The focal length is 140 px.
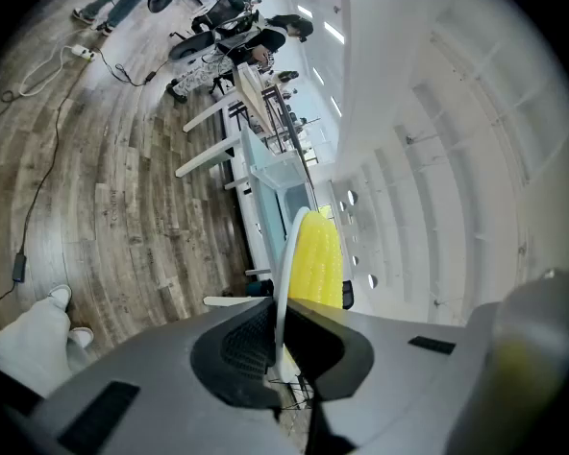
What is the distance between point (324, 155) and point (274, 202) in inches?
216.94

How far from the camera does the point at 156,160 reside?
86.9cm

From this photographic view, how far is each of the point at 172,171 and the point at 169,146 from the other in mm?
262

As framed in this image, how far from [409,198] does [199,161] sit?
5110mm

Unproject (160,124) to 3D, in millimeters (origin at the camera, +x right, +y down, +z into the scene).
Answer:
(-1114, -950, 895)

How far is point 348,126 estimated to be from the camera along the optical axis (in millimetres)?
3206

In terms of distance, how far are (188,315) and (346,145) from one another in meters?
5.344

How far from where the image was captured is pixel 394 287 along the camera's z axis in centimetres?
456.5

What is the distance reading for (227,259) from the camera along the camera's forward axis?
4.888 feet

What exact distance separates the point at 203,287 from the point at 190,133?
1.615m

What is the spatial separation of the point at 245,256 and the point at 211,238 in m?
0.600

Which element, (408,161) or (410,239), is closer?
(408,161)

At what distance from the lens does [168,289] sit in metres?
0.800

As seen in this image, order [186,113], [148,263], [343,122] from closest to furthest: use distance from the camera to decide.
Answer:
[148,263]
[186,113]
[343,122]

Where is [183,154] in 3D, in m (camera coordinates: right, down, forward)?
(-0.986, -0.730, 1.158)

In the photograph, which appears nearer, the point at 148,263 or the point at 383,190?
the point at 148,263

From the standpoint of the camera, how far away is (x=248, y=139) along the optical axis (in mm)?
812

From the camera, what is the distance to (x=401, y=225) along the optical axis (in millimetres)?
4282

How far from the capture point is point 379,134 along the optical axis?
3.546 m

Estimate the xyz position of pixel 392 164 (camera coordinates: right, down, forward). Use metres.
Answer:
(3.500, -2.044, 3.907)

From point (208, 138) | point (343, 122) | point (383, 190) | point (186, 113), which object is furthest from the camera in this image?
point (383, 190)

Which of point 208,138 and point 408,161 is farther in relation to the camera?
point 408,161

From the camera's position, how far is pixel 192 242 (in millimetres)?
1117
